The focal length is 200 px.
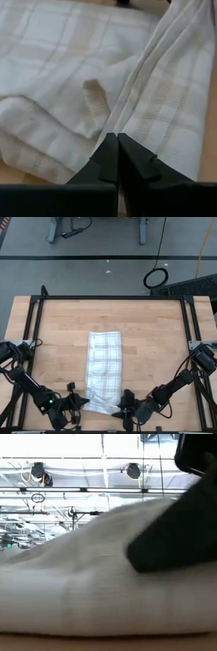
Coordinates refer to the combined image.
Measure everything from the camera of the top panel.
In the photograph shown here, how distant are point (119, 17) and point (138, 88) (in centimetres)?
10.3

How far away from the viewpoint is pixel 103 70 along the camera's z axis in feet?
0.499

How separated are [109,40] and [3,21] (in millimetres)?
113

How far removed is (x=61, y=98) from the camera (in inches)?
5.35

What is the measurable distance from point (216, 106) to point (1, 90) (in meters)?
0.162

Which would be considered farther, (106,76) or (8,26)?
(8,26)

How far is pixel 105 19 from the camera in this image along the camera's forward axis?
0.653 feet

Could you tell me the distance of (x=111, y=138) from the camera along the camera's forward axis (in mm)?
95

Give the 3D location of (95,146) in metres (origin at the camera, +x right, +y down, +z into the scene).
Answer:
(-0.009, 0.024, 0.122)

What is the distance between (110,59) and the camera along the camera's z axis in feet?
0.538

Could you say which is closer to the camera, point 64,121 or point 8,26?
point 64,121

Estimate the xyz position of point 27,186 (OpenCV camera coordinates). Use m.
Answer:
(-0.015, 0.014, 0.034)

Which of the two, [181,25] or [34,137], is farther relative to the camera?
[181,25]

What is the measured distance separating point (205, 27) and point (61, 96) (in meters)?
0.135

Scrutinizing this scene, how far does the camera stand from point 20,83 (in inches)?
5.75

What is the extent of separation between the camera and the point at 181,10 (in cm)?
16.3

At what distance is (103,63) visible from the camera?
160 mm

